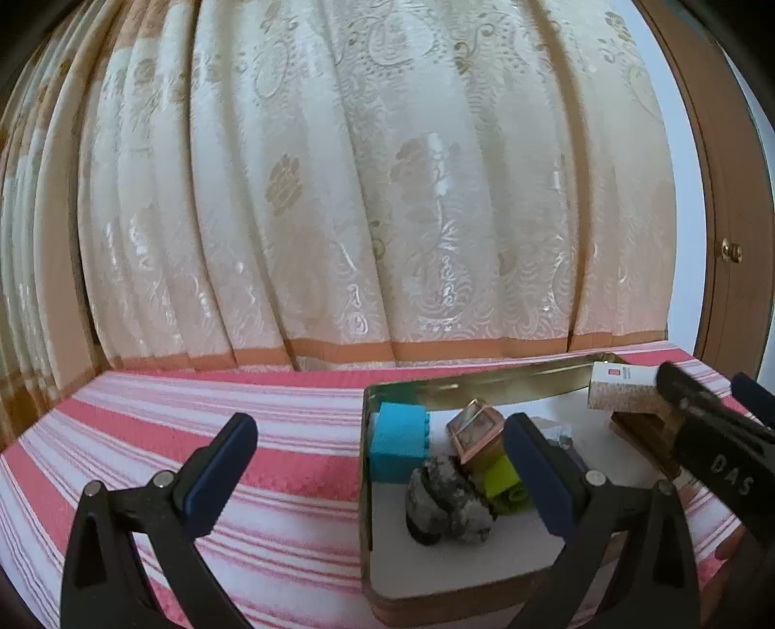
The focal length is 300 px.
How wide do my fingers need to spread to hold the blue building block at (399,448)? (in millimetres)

43mm

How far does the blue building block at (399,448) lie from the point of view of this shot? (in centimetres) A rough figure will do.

20cm

